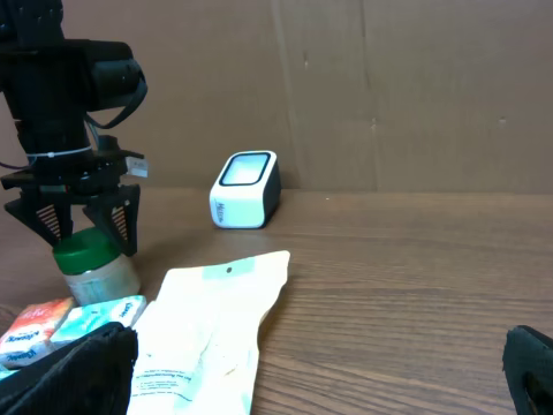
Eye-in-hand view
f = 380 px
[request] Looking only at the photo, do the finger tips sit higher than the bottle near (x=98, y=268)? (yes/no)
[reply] No.
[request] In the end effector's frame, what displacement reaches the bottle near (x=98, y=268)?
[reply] Left: 25.0 cm, down: 15.7 cm, forward: 26.4 cm.
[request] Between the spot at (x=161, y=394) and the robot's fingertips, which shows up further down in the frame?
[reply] The spot at (x=161, y=394).
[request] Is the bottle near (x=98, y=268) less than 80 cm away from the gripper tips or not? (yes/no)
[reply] Yes.
